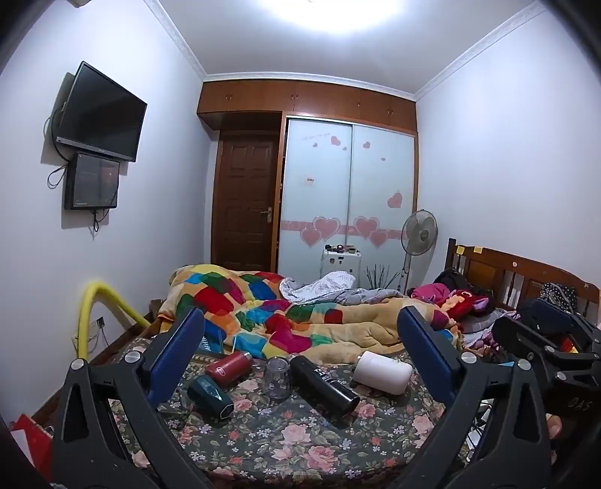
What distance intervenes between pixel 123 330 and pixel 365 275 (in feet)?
7.706

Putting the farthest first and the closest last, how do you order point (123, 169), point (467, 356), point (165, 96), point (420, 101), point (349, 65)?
point (420, 101) > point (349, 65) > point (165, 96) > point (123, 169) > point (467, 356)

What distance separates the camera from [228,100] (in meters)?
2.167

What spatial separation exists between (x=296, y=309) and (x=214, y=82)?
2645 mm

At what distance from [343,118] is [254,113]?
3.235 feet

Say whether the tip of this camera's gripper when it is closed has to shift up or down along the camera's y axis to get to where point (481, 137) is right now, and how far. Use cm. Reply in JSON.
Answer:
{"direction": "up", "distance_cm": 83.5}

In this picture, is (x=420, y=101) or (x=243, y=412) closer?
(x=243, y=412)

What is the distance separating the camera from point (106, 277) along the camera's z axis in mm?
1073

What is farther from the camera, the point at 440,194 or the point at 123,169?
the point at 440,194

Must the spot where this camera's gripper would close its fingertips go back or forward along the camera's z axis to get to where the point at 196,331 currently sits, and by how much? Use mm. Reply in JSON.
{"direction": "back", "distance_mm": 31}

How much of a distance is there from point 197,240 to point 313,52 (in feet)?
8.358

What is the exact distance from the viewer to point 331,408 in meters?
0.387

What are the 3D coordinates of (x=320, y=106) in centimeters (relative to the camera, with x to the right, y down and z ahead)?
(21.4, -148.5, 221.2)

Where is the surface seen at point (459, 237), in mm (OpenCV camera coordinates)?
(1325, -39, 1603)

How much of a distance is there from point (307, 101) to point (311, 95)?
89mm

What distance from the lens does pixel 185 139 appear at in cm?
204.6

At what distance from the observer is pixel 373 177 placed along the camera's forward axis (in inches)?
93.10

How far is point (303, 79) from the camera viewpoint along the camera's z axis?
84.08 inches

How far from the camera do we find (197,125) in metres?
2.277

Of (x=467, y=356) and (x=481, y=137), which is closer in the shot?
(x=467, y=356)

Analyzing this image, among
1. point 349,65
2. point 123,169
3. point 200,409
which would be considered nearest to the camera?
point 200,409

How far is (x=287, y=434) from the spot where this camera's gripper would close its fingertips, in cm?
40.1

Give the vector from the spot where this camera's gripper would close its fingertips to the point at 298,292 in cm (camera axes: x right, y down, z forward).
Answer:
(-1.6, 24.4, 113.6)

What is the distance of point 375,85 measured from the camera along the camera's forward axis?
2.153 meters

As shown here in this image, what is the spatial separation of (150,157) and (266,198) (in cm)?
164.4

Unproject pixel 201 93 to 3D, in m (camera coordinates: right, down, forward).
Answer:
(-1.180, -1.751, 2.132)

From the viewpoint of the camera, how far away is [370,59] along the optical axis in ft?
5.448
